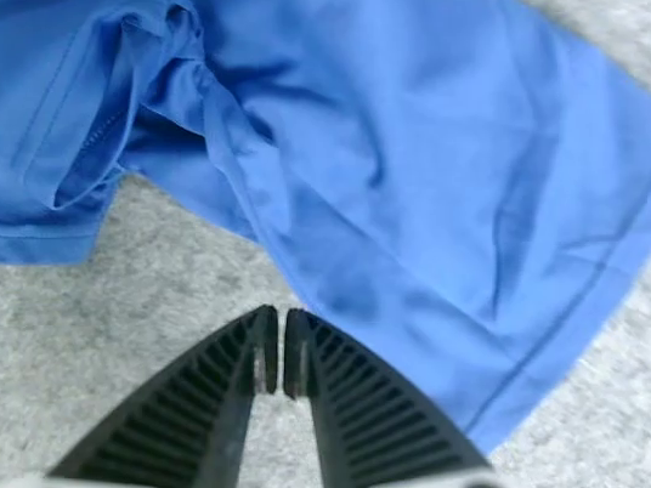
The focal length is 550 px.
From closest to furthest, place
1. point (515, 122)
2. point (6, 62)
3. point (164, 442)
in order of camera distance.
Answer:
point (164, 442) → point (6, 62) → point (515, 122)

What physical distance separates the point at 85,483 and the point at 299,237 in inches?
6.43

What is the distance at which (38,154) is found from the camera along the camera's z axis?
0.623ft

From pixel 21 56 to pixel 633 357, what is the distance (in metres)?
0.275

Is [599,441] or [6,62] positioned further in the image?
[599,441]

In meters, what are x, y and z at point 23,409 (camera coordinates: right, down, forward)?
(-0.135, 0.074, 0.254)

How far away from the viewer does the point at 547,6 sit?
0.736 feet

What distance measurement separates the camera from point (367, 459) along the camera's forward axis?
8.7 cm

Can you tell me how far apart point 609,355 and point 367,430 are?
0.650 ft

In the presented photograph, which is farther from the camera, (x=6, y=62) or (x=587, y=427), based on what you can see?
(x=587, y=427)

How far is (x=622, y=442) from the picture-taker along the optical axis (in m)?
0.255

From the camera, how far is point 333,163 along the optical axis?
0.231 m

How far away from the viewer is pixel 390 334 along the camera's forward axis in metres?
0.243

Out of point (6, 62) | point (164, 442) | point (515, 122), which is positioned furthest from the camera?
point (515, 122)

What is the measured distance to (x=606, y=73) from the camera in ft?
0.743

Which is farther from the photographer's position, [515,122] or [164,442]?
[515,122]

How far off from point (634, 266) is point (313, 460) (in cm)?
16.8

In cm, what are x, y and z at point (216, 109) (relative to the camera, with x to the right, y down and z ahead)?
(-4.3, -5.3, 21.5)

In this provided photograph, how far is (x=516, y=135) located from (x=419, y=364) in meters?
0.110

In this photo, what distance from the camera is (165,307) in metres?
0.246

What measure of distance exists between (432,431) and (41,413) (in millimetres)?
222

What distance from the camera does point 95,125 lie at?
7.85 inches

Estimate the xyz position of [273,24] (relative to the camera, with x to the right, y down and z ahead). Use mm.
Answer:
(-21, -90, 224)
